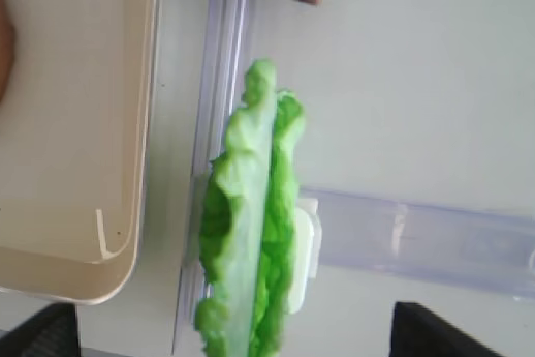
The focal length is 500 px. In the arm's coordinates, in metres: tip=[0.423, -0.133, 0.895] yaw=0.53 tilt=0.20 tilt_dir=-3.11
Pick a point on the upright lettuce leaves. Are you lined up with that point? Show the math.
Upright lettuce leaves: at (247, 268)
Spot straight below the gripper: (233, 336)
Gap right in the image ≈ 0.003 m
Gap up in the image ≈ 0.019 m
Image right, in the arm's axes = (cos(yaw), sin(yaw)) = (cos(0.53), sin(0.53)) = (0.863, 0.506)
Image up, in the arm's axes = (-sin(yaw), cos(yaw)) = (-0.506, 0.863)
Move = gap right × image right + gap up × image up = 0.003 × (0.863, 0.506) + 0.019 × (-0.506, 0.863) = (-0.007, 0.018) m
Target = tip + move = (0.423, -0.133) + (-0.007, 0.018) = (0.416, -0.115) m
Distance to move = √((-0.007)² + 0.018²) = 0.019 m
Lined up (within 0.02 m)? 0.019 < 0.02, so yes
